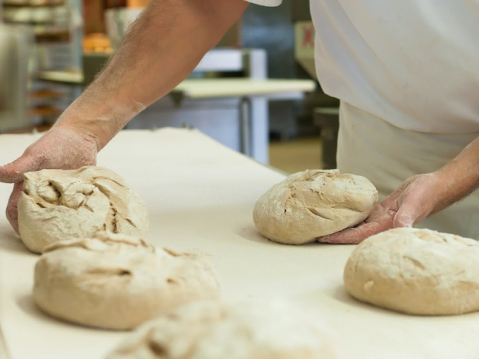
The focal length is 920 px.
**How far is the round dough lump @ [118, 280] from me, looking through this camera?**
935 mm

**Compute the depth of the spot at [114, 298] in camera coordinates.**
928 mm

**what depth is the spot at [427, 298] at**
971 mm

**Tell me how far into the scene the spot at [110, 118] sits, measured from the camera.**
1356 mm

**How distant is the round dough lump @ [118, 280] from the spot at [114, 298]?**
18 mm

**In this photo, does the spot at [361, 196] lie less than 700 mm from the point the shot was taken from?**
no

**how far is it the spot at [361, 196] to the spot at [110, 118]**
407 mm

